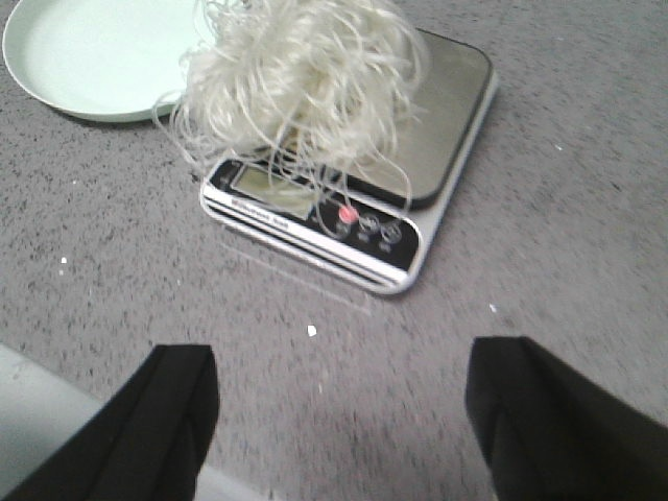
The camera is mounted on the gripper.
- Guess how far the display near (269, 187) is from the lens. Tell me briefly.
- Looks like 333 millimeters.
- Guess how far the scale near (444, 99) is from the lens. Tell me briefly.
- Looks like 352 millimeters.
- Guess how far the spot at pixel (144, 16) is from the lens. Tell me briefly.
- Looks like 426 millimeters.
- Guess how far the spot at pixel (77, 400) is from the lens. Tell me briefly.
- Looks like 291 millimeters.
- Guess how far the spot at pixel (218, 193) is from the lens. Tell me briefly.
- Looks like 331 millimeters.
